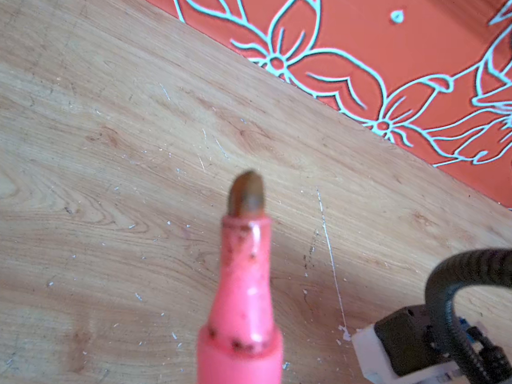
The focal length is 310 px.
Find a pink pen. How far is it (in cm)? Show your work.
Location: (238, 337)
Edges: (197, 344), (282, 347)
Size in pixels = sqrt((282 - 197)^2 + (347 - 344)^2) = 85 px
Actual size: about 1.4 cm
Distance = focal length * actual size / size in pixels = 310 * 1.4 / 85 = 5.1 cm
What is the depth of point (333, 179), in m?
0.424
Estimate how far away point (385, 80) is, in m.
0.507
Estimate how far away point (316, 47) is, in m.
0.478
